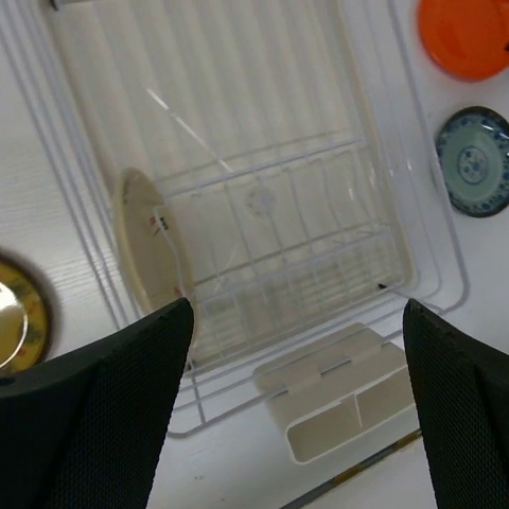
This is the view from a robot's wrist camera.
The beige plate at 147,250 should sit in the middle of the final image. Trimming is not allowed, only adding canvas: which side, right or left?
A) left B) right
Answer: A
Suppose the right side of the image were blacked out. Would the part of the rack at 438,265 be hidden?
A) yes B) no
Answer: A
